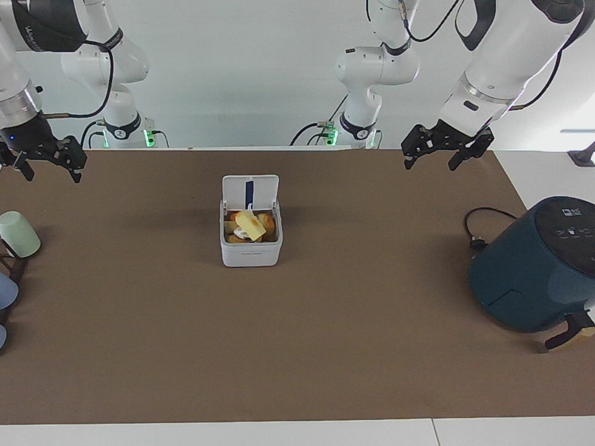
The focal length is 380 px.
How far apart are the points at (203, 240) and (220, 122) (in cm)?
106.6
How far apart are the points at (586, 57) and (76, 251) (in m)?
2.29
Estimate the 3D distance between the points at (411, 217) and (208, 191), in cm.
59.8
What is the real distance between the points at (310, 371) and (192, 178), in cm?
64.6
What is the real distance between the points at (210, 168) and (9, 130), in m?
0.67
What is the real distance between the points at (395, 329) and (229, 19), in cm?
130.4
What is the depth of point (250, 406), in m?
0.80
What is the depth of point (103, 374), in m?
0.83
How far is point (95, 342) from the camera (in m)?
0.87
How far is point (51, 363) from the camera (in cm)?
84.2
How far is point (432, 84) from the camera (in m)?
1.81
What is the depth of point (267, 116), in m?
1.94
